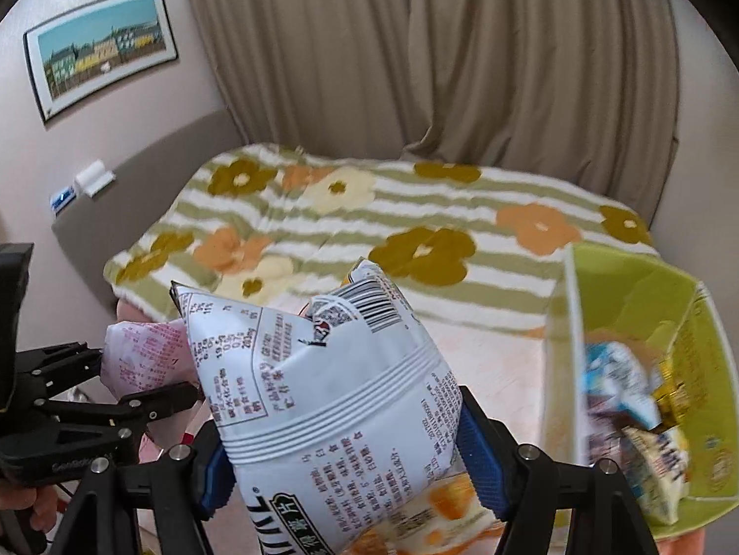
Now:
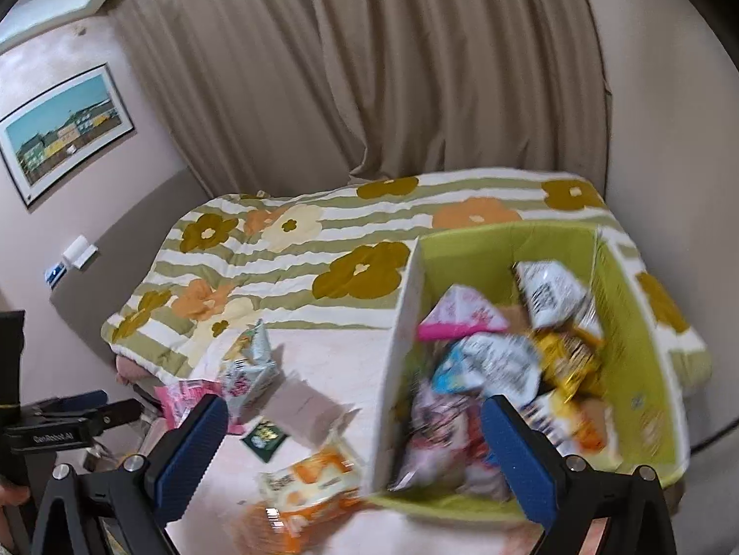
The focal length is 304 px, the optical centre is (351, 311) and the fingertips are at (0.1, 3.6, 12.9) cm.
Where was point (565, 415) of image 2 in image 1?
[685, 449]
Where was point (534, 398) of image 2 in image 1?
[658, 425]
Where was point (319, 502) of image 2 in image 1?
[466, 540]
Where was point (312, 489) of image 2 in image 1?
[458, 525]
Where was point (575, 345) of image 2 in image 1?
[679, 381]
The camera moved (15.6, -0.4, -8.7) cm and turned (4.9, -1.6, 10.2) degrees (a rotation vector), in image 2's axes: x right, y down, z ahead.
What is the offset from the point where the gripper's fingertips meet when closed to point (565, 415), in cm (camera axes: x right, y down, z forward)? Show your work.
Match in image 1: (685, 449)
Lens distortion: too large to triangulate
Depth: about 19.1 cm
Right of the camera: about 17.4 cm
Down from the camera: about 8.5 cm
From the fingertips = (right, down, depth) - fingertips = (17.4, 8.5, 19.1) - (0.1, 3.6, 12.9) = (17.3, 4.9, 6.2) cm
If I closed now, would that point be between the fingertips? no
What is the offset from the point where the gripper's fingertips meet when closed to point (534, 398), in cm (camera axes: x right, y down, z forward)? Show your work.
Match in image 1: (658, 425)
Lens distortion: too large to triangulate
Depth: about 23.1 cm
Right of the camera: about 16.5 cm
Down from the camera: about 7.9 cm
From the fingertips = (right, down, depth) - fingertips = (16.5, 7.9, 23.1) - (0.1, 3.6, 12.9) = (16.4, 4.3, 10.2) cm
If I closed now, would that point be between the fingertips? no
